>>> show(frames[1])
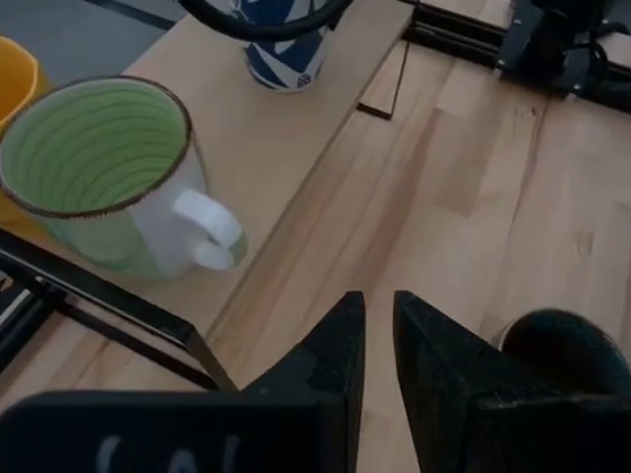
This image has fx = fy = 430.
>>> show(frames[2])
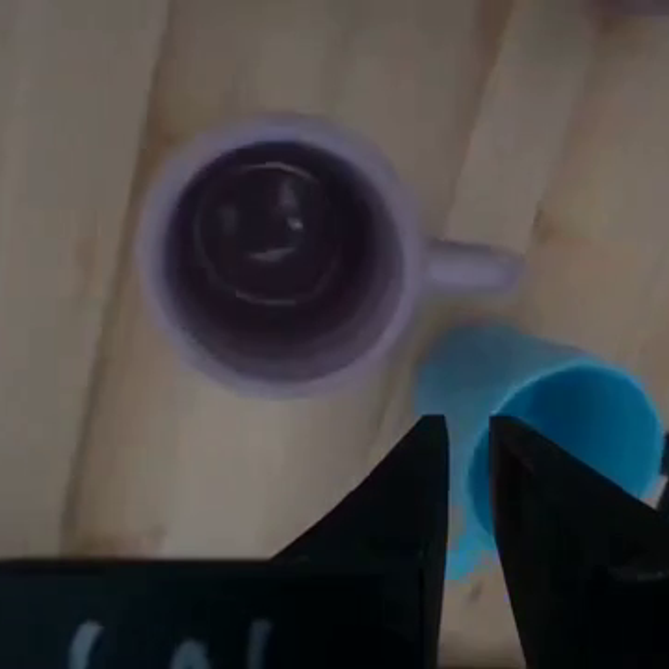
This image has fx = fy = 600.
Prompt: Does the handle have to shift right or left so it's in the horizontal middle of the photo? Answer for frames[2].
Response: left

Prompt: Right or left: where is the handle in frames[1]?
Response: left

